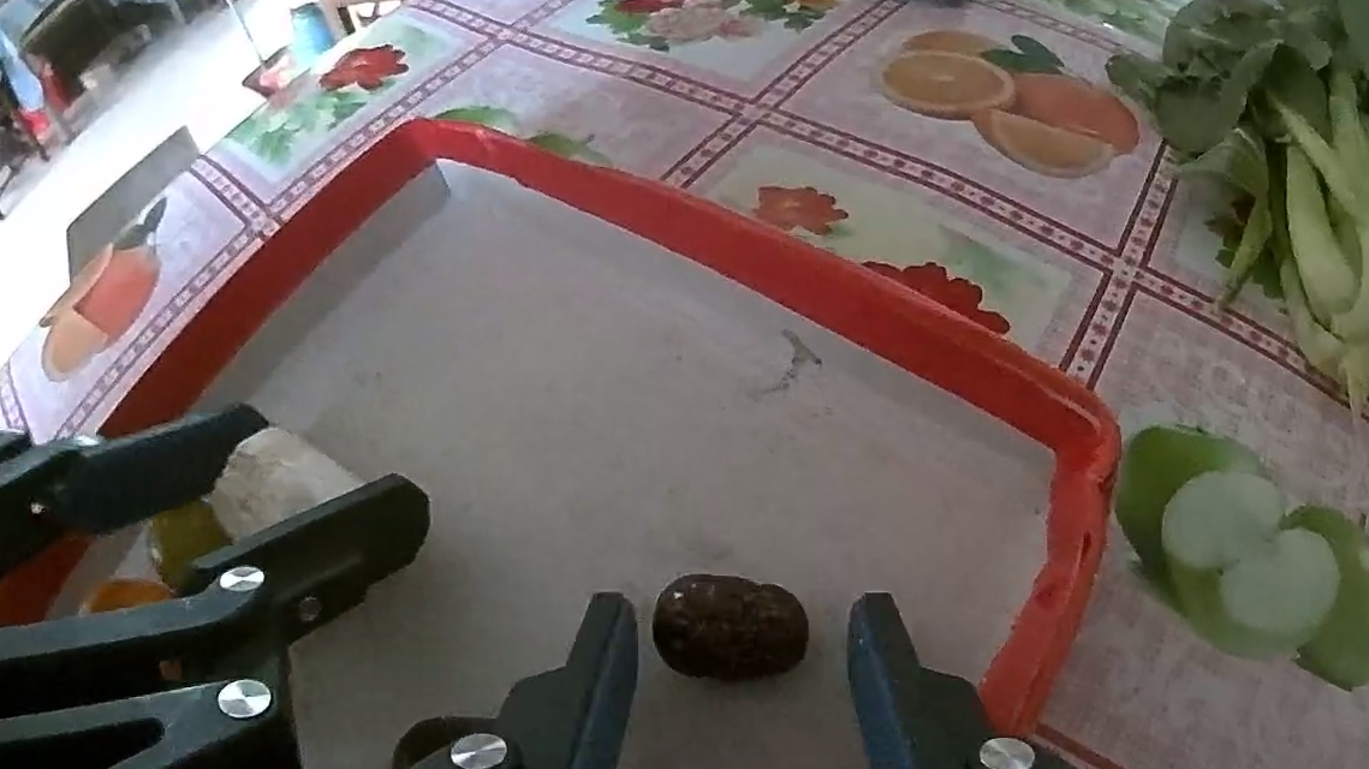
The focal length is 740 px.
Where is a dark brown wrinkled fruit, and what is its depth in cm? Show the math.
Position in the image: (715, 629)
Endpoints: (653, 621), (808, 634)
Size in pixels = sqrt((808 - 653)^2 + (634 - 621)^2) = 156 px
Real size: about 2.7 cm
Distance from the camera = focal length * real size / size in pixels = 740 * 2.7 / 156 = 12.8 cm
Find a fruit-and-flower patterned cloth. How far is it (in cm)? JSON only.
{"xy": [702, 96], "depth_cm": 22.3}
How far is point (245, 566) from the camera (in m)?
0.093
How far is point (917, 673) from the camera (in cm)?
9.5
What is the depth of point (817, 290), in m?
0.146
